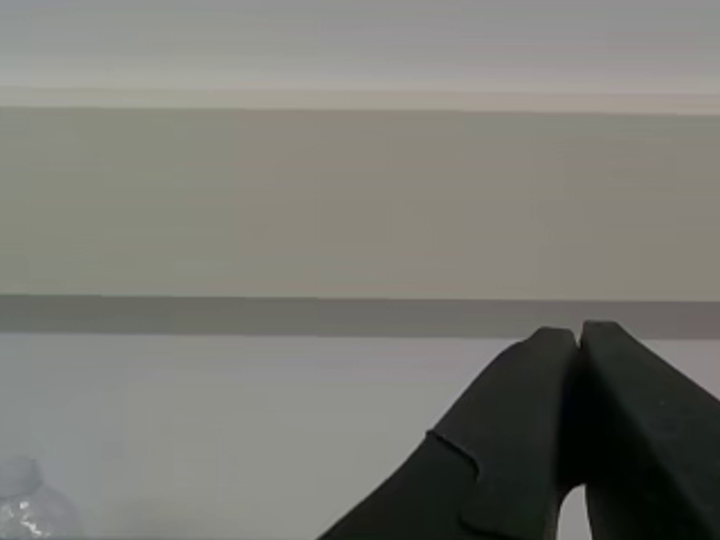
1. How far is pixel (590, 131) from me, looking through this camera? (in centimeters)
41.7 cm
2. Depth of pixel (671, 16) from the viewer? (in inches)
16.3 in
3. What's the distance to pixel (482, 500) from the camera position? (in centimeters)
6.2 cm
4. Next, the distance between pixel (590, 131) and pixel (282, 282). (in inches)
7.0 in
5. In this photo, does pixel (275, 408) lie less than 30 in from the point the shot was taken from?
Yes
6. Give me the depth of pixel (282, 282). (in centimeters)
47.5 cm
